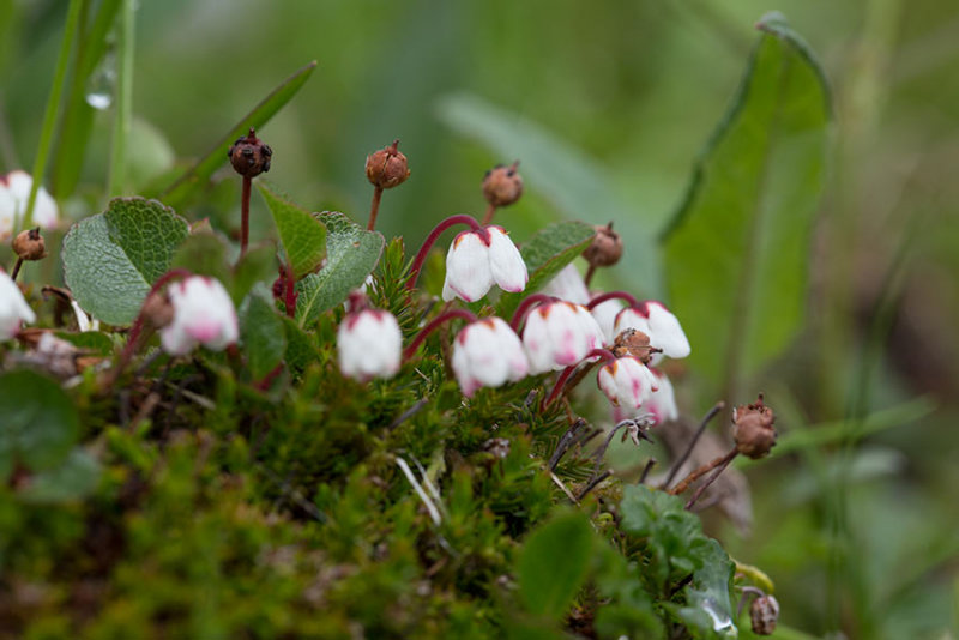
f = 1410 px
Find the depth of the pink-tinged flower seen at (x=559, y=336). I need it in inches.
Roughly 4 in.
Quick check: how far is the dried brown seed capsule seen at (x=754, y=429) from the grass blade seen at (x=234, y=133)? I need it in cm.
Around 5 cm.
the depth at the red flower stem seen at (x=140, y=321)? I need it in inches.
I'd estimate 4 in.
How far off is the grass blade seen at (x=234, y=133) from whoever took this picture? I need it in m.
Close to 0.12 m.
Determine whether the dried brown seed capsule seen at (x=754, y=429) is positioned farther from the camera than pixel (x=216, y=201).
No.
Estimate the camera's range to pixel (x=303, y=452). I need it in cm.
Maybe 9 cm.
